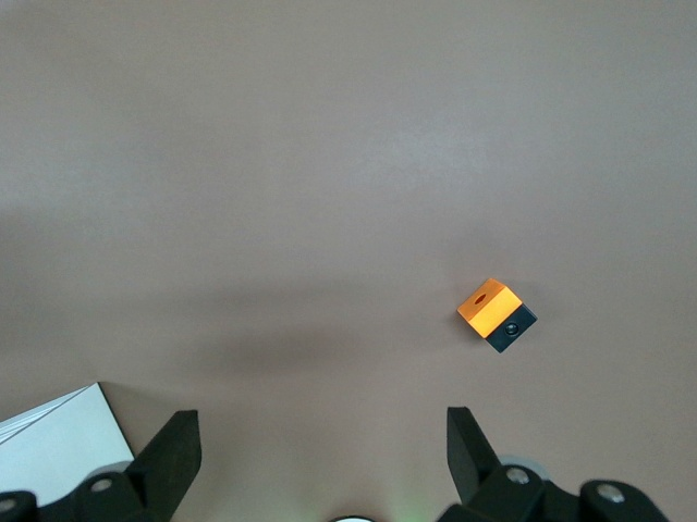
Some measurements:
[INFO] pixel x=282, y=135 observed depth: 24.5 in
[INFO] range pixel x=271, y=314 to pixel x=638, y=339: 22.4 in
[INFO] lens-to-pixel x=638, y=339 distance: 25.4 in
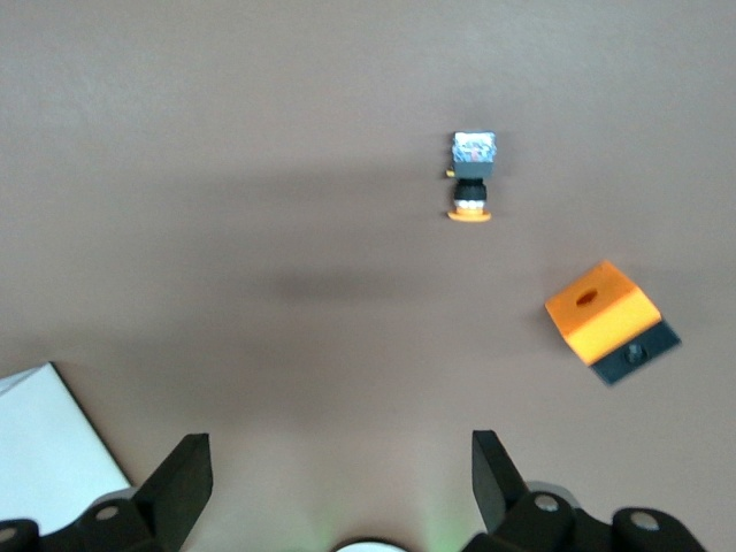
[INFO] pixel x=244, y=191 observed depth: 17.5 in
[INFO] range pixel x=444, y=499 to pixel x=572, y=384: 8.7 in
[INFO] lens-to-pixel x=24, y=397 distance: 20.1 in
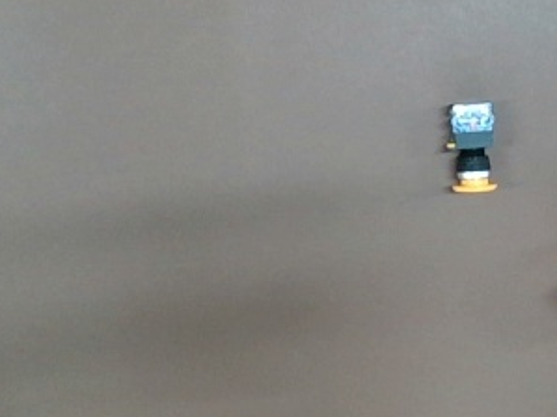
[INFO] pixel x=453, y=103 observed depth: 24.5 in
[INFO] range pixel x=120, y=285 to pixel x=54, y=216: 3.5 in
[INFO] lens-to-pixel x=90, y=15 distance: 25.7 in
